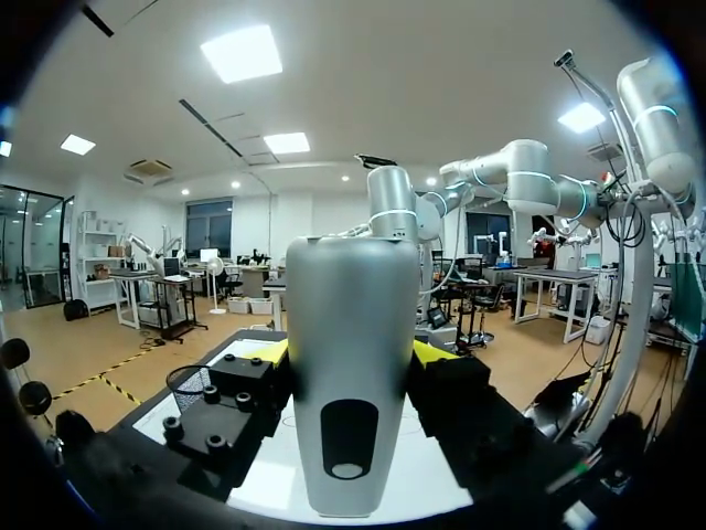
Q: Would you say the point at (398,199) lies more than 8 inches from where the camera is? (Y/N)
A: Y.
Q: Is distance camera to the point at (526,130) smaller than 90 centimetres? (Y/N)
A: N.
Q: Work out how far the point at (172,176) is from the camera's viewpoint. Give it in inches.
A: It's about 132.5 inches away.
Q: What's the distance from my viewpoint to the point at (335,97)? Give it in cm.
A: About 200.9 centimetres.
